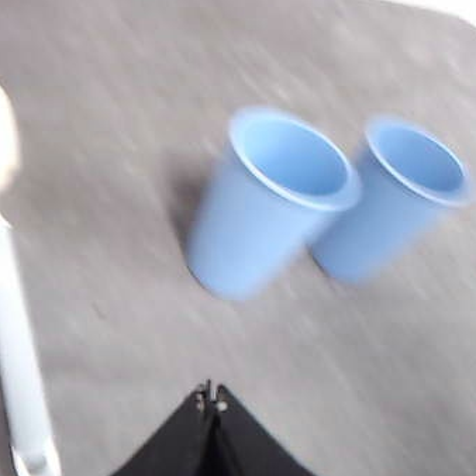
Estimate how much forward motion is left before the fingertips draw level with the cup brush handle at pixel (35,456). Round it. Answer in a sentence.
Depth-wise, along the approach, the cup brush handle lies in front of the fingers by 14 cm.
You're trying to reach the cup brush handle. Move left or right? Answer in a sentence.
With respect to the fingers, the cup brush handle is located on the left.
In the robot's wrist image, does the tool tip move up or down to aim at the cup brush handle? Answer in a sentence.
Aiming the end effector at the cup brush handle requires, in the camera image, a move down.
